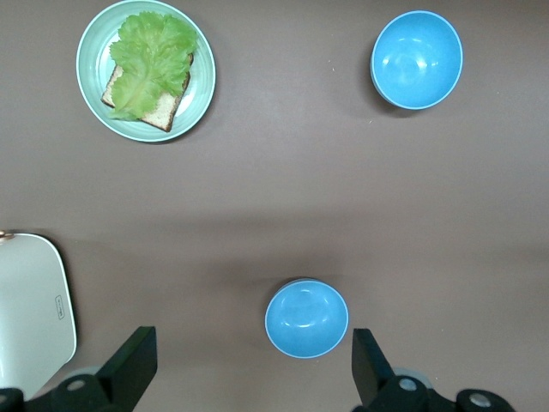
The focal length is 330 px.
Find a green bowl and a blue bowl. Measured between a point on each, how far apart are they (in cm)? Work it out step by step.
Green bowl: pixel (94, 62), depth ≈ 48.7 cm
Blue bowl: pixel (416, 64), depth ≈ 51.6 cm
Difference across the image ≈ 48.7 cm
Depth difference = 51.6 − 48.7 = 2.9 cm
Distance = √(difference across the image² + depth difference²) = √(48.7² + 2.9²) = 48.8 cm
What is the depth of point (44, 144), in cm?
51.1
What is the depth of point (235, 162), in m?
0.531
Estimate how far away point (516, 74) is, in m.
0.525
